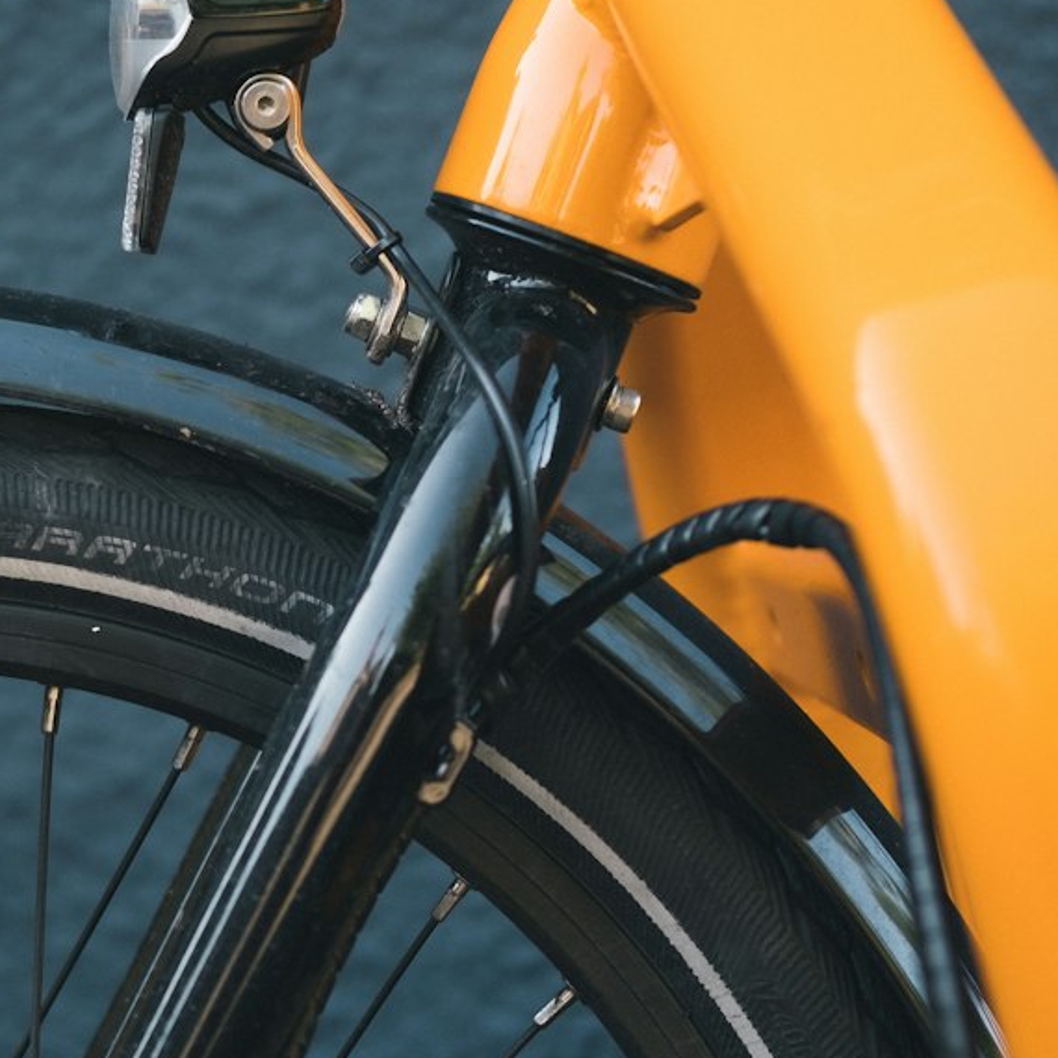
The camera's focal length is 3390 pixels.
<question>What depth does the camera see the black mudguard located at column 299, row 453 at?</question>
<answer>The depth is 73.3 centimeters.</answer>
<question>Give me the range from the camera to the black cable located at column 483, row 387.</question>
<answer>Maybe 70.5 centimeters.</answer>
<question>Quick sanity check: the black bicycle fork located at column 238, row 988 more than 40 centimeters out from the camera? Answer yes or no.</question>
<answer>Yes</answer>
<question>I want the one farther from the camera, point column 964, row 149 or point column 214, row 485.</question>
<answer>The more distant is point column 214, row 485.</answer>
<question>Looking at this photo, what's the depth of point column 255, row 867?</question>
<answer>70.5 centimeters or so.</answer>
